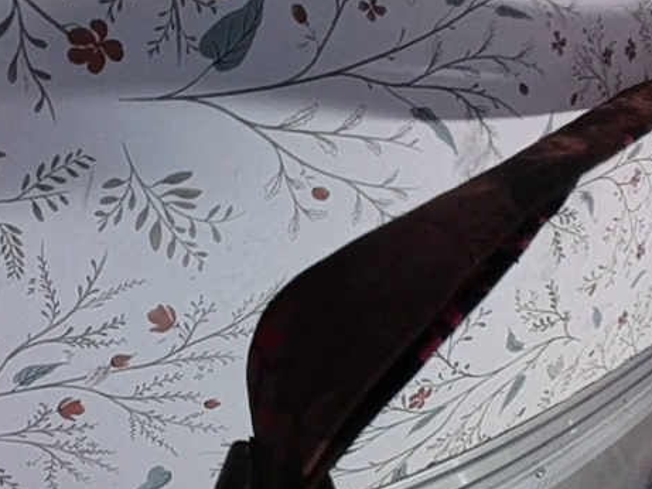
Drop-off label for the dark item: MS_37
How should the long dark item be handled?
Grip it gently and avoid snagging it.
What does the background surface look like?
It is a pale surface printed with flowers, leaves and branching stems.
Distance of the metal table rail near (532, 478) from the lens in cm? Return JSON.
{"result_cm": 38.9}
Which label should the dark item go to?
MS_37
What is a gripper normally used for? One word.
Grasping
